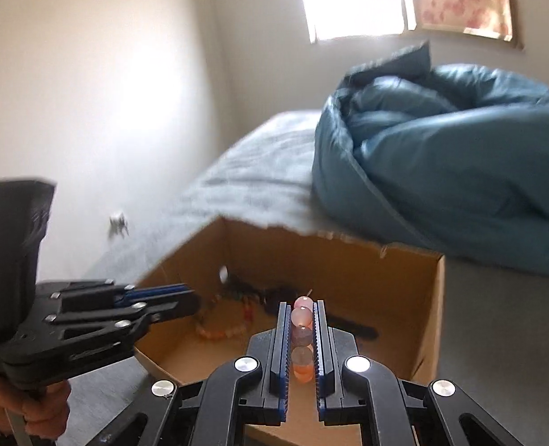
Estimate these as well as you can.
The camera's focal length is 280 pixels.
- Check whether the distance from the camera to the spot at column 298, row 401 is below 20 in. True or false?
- true
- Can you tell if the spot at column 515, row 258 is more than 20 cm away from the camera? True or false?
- true
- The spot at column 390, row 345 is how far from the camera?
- roughly 27.9 cm
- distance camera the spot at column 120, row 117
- roughly 117.9 cm
